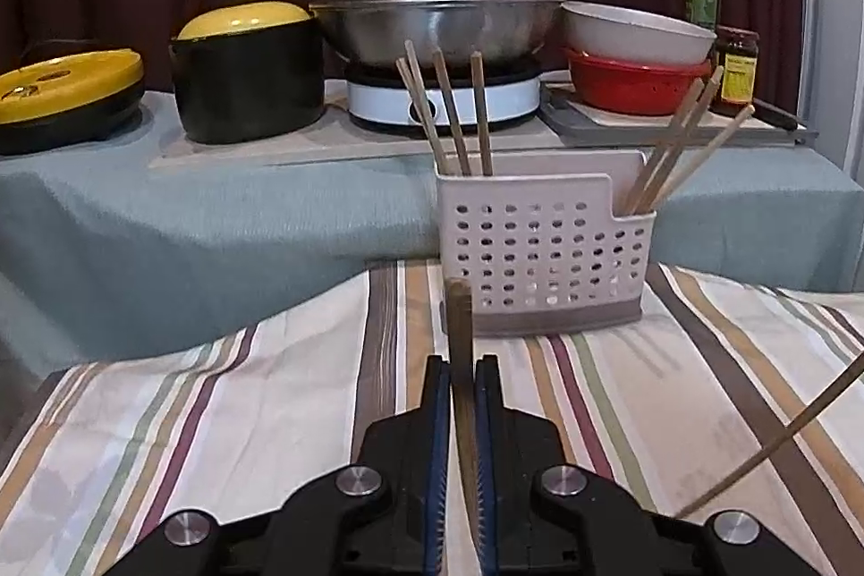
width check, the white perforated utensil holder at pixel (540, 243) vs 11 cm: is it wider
yes

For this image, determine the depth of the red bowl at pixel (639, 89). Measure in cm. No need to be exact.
~67 cm

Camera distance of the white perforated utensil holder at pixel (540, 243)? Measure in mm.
~442 mm

